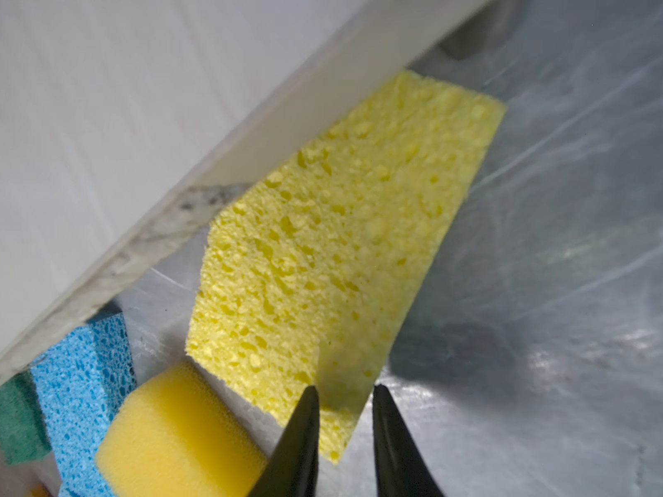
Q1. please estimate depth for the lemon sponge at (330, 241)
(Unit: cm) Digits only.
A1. 8.5

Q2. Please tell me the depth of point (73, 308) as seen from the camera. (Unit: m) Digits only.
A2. 0.067

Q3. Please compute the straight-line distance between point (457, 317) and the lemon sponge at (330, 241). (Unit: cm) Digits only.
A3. 4.8

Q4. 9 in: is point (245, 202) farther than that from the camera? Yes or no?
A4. no

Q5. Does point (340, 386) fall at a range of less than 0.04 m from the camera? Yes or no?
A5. no

